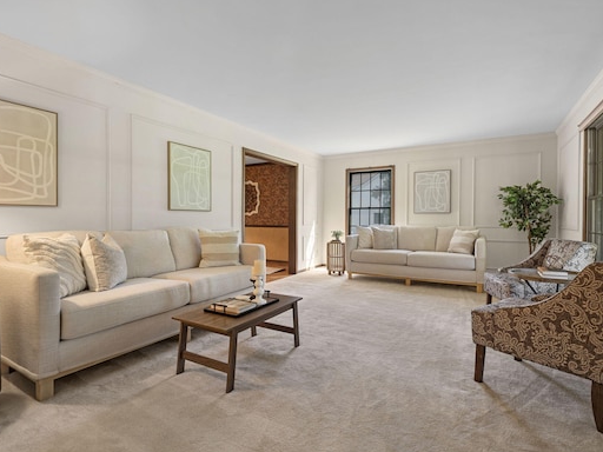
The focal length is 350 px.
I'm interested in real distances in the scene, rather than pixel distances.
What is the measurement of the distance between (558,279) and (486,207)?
3.59 meters

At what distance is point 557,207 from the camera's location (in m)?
5.40

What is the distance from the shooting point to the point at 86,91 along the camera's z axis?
10.4 feet

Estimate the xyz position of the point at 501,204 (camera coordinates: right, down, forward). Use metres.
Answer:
(3.41, -0.37, 5.90)

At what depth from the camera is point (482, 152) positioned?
19.8 ft

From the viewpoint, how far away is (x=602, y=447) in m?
1.59

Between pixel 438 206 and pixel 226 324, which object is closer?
pixel 226 324

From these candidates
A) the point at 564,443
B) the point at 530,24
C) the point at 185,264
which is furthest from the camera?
the point at 185,264

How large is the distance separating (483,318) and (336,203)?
5.40 metres

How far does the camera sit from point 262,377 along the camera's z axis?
2.28 metres

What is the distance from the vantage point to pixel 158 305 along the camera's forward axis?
2.69 m

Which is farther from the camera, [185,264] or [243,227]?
[243,227]

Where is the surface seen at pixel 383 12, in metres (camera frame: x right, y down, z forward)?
(0.54, -1.41, 2.27)

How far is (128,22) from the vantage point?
2.41 m

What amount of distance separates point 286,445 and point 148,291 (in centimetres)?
158

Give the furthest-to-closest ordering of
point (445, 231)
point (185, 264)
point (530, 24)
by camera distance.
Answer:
point (445, 231), point (185, 264), point (530, 24)

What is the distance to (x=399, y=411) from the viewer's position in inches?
74.5

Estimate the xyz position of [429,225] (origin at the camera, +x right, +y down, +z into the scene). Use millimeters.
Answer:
(2413, -10, 6519)

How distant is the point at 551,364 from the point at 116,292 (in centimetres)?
277

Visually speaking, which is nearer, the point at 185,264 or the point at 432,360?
the point at 432,360

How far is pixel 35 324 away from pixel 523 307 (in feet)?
9.09

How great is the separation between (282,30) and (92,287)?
2.34 m

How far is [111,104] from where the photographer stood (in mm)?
3407
